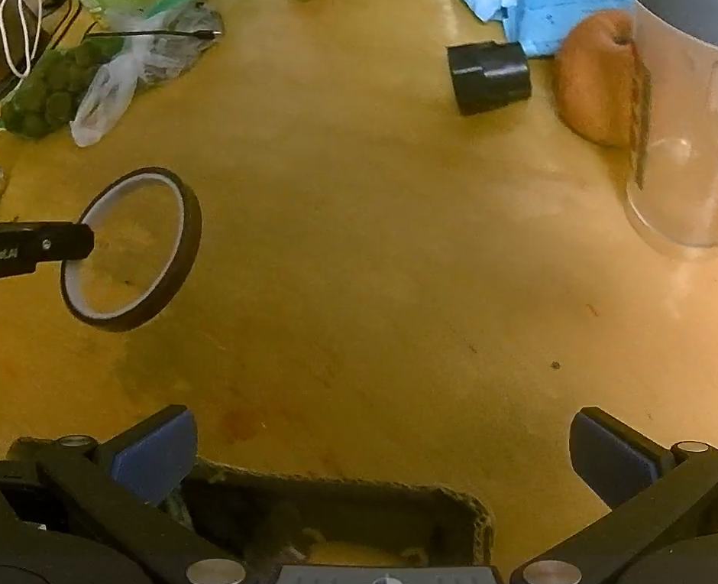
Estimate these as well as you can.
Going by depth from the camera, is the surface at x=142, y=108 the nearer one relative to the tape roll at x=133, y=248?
No

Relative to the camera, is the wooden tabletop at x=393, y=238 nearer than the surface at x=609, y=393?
No

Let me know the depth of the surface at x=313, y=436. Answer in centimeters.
Looks like 28.6 centimeters.

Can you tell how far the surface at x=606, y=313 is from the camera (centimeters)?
26.8 centimeters from the camera.

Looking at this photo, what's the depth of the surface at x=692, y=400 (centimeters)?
About 23.4 centimeters from the camera.

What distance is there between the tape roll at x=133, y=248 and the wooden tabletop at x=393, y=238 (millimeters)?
192 millimeters

